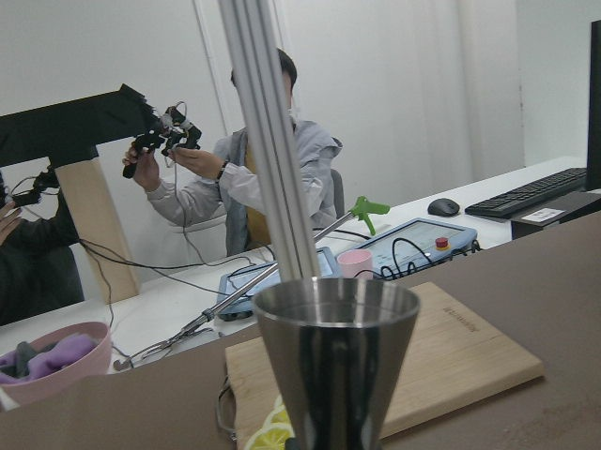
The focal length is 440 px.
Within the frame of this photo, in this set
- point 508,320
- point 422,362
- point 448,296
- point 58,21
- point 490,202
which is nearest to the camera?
point 422,362

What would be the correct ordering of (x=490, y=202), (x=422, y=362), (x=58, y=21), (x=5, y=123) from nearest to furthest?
(x=422, y=362) < (x=5, y=123) < (x=490, y=202) < (x=58, y=21)

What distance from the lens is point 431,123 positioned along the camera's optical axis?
9.110ft

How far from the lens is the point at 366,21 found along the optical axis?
8.346ft

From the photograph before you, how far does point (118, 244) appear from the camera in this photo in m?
1.20

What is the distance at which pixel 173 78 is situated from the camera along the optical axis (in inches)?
91.75

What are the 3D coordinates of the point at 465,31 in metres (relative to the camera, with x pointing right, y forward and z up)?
(0.896, 2.378, 1.072)

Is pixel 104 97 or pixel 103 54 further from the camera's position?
pixel 103 54

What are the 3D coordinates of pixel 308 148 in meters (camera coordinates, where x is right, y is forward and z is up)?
(0.024, 1.379, 0.250)

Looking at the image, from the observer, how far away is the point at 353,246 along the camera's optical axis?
1.18m

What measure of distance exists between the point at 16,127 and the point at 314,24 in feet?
6.04

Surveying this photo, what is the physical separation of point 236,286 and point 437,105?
6.878 ft

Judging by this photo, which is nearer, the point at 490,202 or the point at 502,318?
the point at 502,318

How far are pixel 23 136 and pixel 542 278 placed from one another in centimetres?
117.0

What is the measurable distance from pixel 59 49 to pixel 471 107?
7.229 ft

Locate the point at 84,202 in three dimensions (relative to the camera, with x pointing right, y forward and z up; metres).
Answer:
(-0.571, 1.149, 0.065)

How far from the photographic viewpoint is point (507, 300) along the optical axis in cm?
62.1

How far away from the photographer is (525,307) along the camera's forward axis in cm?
59.4

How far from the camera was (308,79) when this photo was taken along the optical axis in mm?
2551

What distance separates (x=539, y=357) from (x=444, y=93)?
7.656ft

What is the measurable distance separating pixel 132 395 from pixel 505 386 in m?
0.47

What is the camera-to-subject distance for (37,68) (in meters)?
2.14

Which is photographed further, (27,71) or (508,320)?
(27,71)
